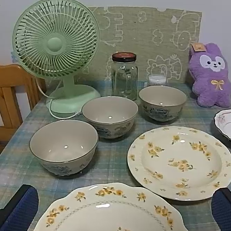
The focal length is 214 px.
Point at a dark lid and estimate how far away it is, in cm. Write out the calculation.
Location: (125, 57)
Edge pixels: (111, 57), (136, 57)
Apparent span = 136 - 111 = 25 px
Real span: about 6.9 cm
Distance = focal length * real span / apparent span = 214 * 6.9 / 25 = 59.1 cm
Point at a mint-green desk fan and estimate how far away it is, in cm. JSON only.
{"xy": [57, 46], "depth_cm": 44.9}
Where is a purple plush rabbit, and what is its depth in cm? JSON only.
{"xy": [212, 80], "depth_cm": 60.2}
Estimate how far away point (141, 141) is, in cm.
43.0
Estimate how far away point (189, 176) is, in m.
0.379
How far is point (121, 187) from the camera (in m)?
0.328
